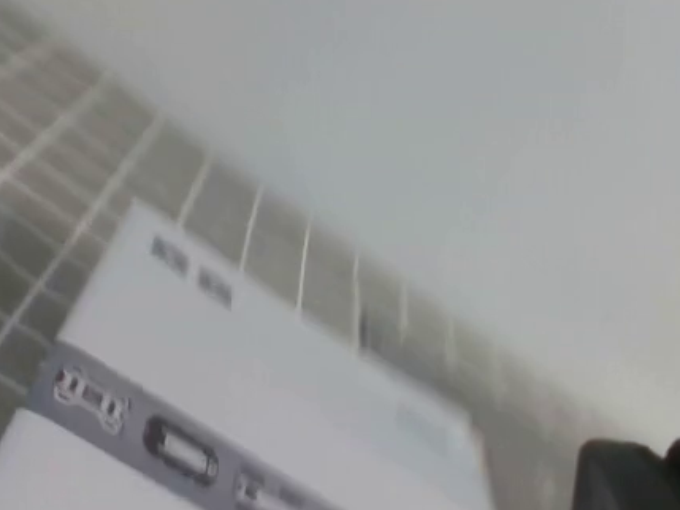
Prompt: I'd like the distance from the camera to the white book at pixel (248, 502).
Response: 32.3 cm.

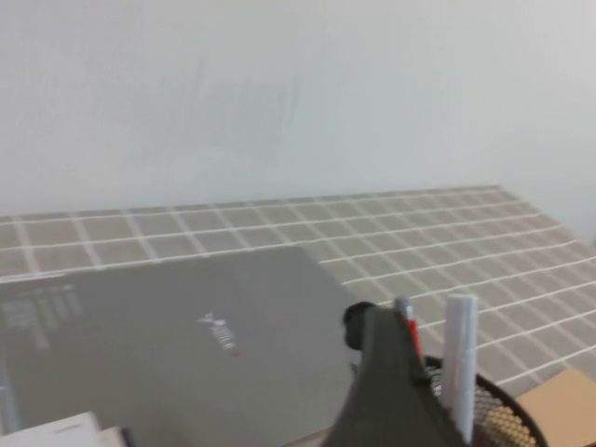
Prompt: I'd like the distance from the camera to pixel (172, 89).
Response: 54.9 cm.

